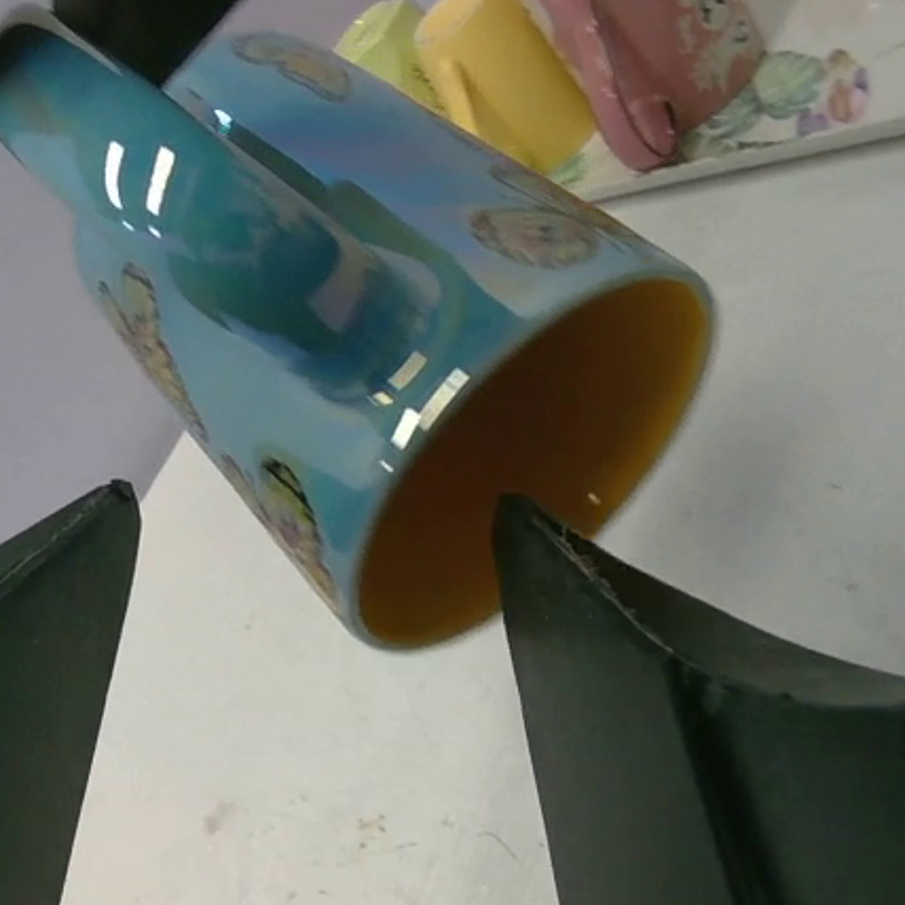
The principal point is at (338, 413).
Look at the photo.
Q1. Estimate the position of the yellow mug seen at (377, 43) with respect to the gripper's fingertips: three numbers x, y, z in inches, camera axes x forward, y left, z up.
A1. (14.3, -1.2, 9.7)

